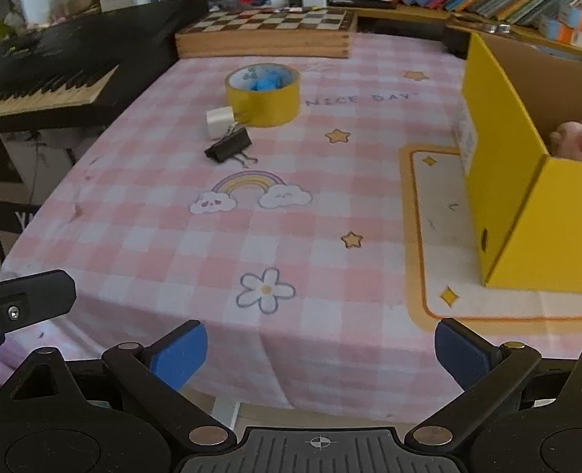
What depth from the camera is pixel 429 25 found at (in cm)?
60.4

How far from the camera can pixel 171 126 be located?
42.6cm

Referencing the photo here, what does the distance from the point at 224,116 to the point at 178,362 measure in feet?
1.06

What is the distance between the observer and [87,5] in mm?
786

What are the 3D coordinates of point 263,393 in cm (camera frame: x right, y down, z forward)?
(-2.7, 14.2, 32.9)

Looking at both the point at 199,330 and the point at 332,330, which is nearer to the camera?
the point at 199,330

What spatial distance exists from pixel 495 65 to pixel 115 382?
305 millimetres

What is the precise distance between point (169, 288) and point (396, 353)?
16.5 centimetres

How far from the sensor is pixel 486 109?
0.870 ft

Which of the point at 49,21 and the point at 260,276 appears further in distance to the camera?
the point at 49,21

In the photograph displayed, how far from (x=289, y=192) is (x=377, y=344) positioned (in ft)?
0.51

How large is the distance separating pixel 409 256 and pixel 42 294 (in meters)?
0.24

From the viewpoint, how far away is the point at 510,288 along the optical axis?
24.4 cm

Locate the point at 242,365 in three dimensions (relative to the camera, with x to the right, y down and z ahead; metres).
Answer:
(-0.039, 0.100, 0.285)

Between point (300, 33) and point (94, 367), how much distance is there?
55.0 centimetres

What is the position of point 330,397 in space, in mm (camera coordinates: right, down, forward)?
(31, 137, 305)

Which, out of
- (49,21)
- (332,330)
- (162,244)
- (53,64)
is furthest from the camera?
(49,21)

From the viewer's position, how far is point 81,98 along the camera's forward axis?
49.7cm

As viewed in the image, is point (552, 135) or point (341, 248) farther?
point (552, 135)

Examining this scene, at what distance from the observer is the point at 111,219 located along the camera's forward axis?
0.33 m

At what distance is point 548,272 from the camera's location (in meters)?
0.22

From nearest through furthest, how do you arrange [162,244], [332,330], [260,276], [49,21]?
1. [332,330]
2. [260,276]
3. [162,244]
4. [49,21]

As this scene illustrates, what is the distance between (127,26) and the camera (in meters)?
0.61
